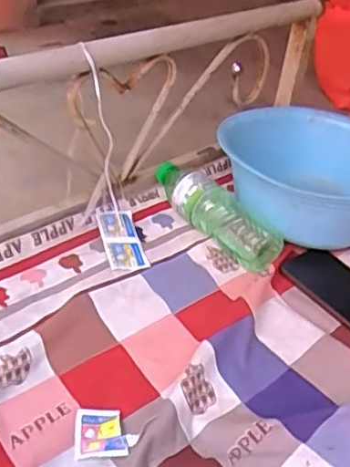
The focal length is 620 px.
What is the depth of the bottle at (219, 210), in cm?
82.6
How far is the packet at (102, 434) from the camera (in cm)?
55.7
